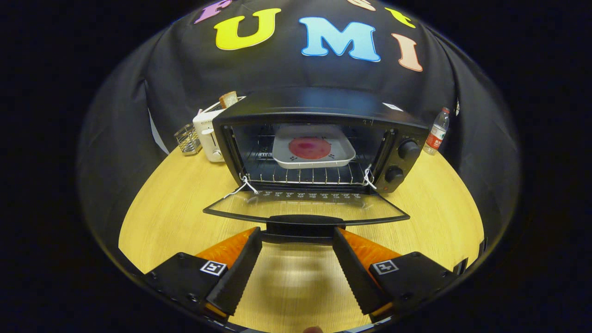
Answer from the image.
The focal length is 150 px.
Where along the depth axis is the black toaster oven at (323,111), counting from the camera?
15.6 cm
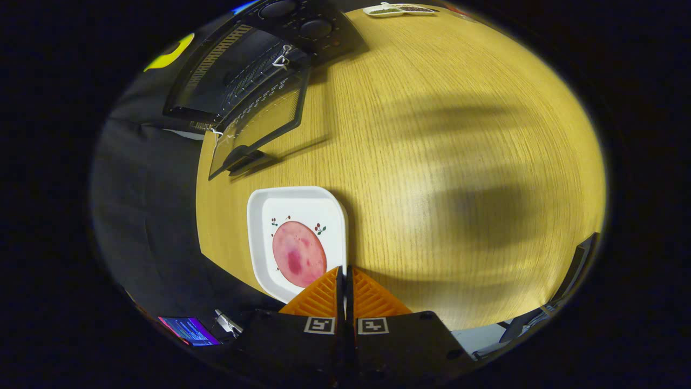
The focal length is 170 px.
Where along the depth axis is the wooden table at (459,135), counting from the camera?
11.0 cm
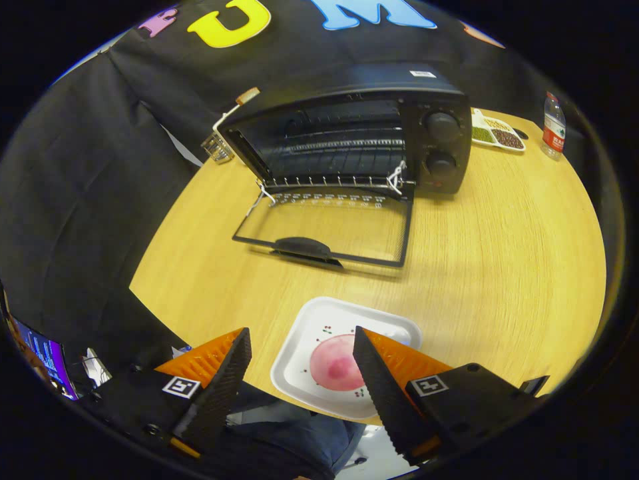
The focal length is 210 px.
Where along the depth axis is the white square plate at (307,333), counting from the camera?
24.1 cm
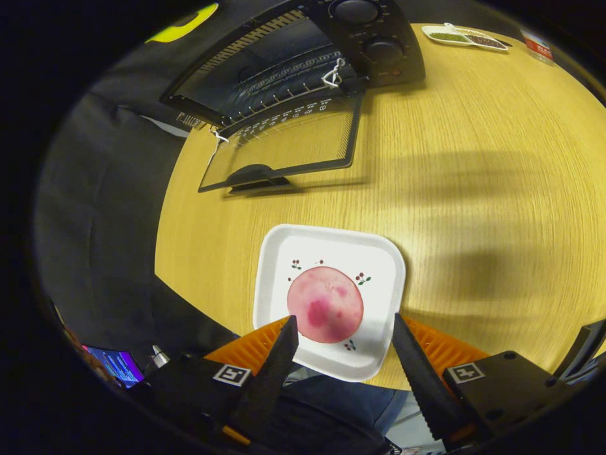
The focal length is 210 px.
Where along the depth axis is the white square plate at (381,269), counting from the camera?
16.7 cm
